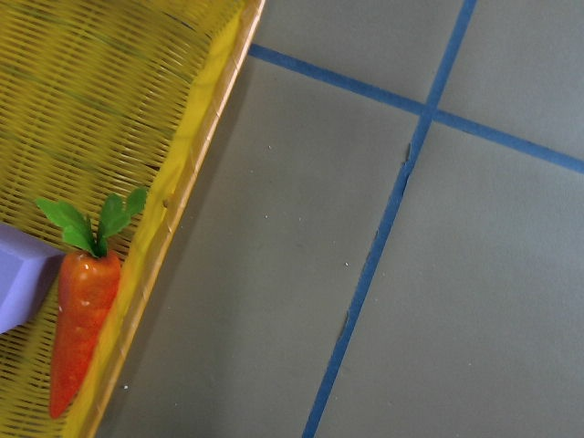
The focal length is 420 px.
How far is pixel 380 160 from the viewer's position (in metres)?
0.343

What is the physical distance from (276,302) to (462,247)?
16.0 cm

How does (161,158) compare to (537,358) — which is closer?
(161,158)

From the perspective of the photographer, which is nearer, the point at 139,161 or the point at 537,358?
the point at 139,161

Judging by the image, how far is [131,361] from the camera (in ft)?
1.154

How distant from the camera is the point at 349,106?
340mm

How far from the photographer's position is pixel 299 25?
33.5 cm

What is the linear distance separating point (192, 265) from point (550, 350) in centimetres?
31.0

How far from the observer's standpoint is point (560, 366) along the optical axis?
1.177 feet

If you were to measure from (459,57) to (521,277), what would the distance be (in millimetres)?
188

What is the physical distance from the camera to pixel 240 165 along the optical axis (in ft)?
1.119

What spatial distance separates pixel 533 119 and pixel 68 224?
0.362 metres

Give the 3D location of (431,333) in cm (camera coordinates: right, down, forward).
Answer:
(11.6, 9.8, 35.5)

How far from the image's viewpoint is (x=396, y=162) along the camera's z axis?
0.344 m

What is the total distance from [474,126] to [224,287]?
243 millimetres

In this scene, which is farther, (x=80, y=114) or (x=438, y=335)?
(x=438, y=335)

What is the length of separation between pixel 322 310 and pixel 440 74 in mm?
215

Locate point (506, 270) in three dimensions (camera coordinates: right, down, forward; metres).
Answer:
(0.178, 0.044, 0.352)

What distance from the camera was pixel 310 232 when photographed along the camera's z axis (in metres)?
0.347

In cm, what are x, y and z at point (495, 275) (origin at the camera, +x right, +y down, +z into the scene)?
(16.8, 4.8, 35.2)

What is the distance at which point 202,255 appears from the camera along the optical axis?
34.6 centimetres
